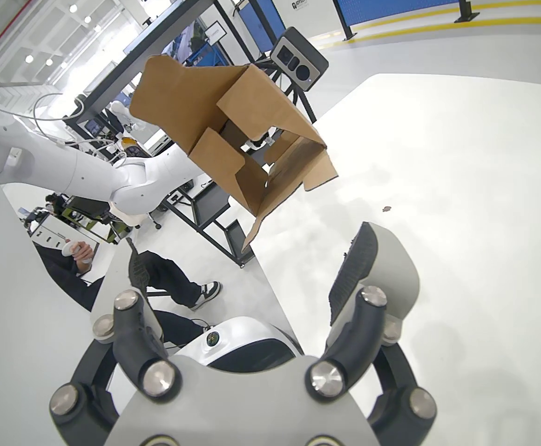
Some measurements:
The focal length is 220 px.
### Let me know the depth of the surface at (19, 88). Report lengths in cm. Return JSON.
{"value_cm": 319.9}

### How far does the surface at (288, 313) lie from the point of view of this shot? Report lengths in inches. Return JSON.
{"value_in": 14.7}

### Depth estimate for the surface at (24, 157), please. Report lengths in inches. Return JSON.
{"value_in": 12.7}

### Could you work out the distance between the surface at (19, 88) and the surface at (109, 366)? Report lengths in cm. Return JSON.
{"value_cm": 576.6}

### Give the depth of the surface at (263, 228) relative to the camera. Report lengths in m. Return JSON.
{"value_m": 0.531}

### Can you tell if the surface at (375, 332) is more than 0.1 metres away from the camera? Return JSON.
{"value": false}

